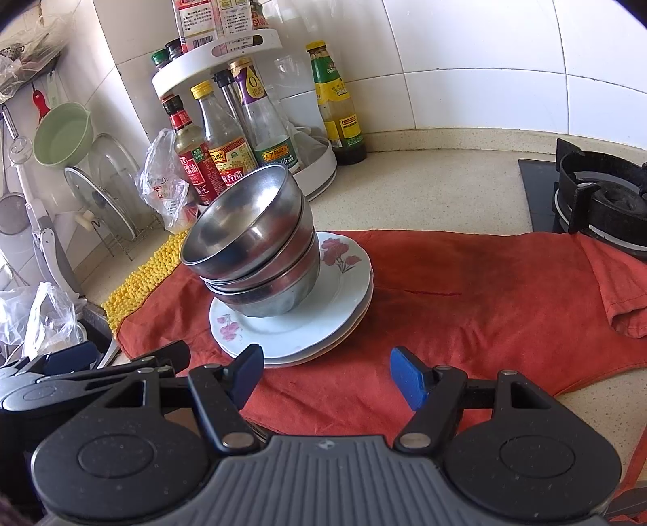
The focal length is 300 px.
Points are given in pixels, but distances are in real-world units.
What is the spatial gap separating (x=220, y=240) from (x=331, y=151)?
363 millimetres

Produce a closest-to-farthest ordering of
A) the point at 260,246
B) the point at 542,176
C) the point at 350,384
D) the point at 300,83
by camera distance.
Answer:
the point at 260,246, the point at 350,384, the point at 542,176, the point at 300,83

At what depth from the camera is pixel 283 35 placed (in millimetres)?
497

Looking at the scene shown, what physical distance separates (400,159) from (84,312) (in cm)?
74.8

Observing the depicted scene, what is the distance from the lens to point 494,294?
0.833 feet

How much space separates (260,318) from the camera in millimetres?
267

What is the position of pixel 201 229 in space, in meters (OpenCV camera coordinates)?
(-0.117, -0.047, 0.262)

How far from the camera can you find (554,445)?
0.045m

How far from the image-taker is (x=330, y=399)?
23.0 cm

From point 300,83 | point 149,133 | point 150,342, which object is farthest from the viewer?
point 300,83

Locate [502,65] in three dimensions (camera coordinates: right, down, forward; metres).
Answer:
(0.319, -0.388, 0.374)

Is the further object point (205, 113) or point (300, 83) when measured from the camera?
point (300, 83)

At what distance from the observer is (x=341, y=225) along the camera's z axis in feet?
1.403

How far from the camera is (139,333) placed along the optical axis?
34.1 centimetres

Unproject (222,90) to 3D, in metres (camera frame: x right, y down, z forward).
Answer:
(-0.197, -0.355, 0.462)

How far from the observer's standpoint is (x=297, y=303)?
264 mm

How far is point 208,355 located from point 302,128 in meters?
0.552

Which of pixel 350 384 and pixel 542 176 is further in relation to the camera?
pixel 542 176

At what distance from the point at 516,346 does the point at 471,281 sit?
0.087 metres

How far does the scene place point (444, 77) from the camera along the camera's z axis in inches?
17.59

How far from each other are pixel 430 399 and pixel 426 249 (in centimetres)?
27.4

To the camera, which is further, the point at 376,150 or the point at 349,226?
the point at 376,150

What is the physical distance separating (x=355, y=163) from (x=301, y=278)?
0.430 m
